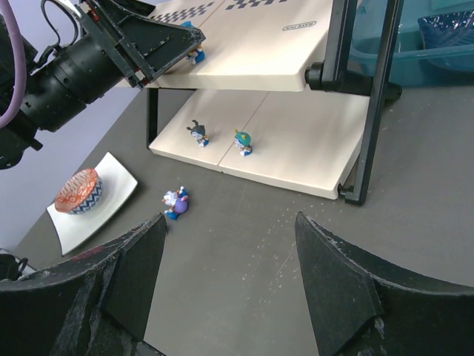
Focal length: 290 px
Prompt: left/right distance from the fingertips to the teal-headed toy at (242, 140)
I need it in centimetres. Just the number. Use signs: + is right.
Response: 1.4

Prompt: How far away along the pointing direction is the teal-headed toy at (242, 140) from the gripper fingertips, in centimetres? Just the number.
Response: 29.7

